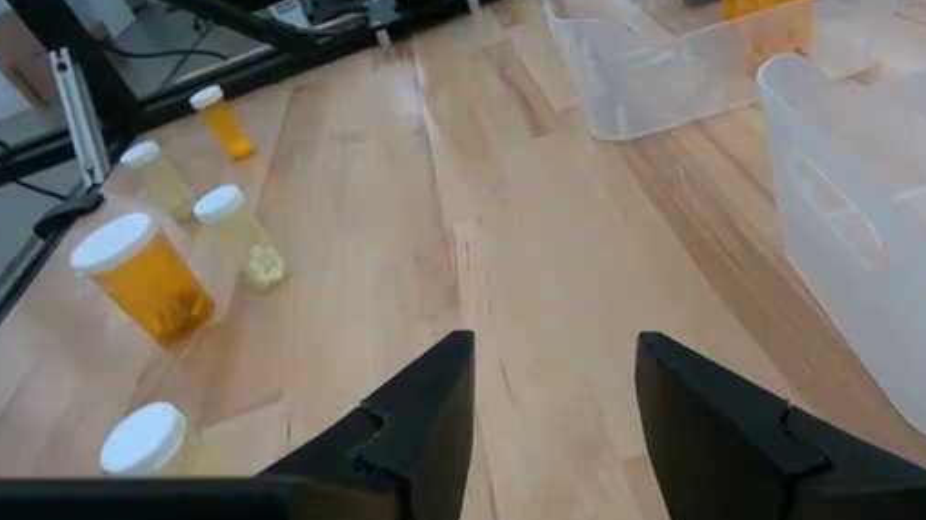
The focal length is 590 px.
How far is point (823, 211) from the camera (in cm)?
19.9
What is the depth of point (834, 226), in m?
0.192
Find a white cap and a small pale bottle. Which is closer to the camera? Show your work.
White cap: at (144, 439), depth ≈ 19.5 cm
Small pale bottle: at (222, 211), depth ≈ 32.0 cm
Compare the depths: 19.5 < 32.0
Closer: white cap
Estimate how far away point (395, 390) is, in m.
0.079
